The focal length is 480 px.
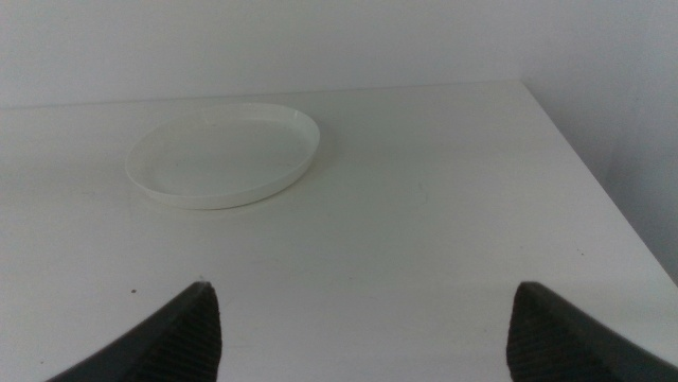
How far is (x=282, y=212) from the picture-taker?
40.6cm

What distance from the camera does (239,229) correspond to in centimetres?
39.0

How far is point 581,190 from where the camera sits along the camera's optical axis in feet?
1.336

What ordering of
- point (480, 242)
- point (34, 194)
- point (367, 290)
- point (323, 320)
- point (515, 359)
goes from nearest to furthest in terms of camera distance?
point (515, 359) → point (323, 320) → point (367, 290) → point (480, 242) → point (34, 194)

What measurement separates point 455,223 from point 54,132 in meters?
0.473

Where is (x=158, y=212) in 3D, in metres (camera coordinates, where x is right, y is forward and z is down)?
(-0.151, 0.416, 0.017)

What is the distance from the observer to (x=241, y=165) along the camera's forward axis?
470 mm

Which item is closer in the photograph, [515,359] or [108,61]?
[515,359]

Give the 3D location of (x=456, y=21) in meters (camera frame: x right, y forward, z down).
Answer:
(0.147, 0.571, -0.204)

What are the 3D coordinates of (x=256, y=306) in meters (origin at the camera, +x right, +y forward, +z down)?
(-0.050, 0.320, 0.075)

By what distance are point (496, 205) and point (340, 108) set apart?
0.244 meters

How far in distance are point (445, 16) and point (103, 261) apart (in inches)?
17.77

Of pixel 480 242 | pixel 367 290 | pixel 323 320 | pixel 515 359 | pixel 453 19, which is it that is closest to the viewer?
pixel 515 359

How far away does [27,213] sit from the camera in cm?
42.4

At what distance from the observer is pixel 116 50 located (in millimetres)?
592

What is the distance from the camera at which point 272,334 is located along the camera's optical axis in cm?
30.0

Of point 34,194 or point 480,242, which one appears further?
point 34,194

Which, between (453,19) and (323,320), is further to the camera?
(453,19)

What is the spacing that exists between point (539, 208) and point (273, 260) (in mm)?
218

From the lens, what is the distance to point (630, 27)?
57.2 centimetres

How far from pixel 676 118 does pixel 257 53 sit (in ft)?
1.547

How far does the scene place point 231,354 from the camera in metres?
0.289
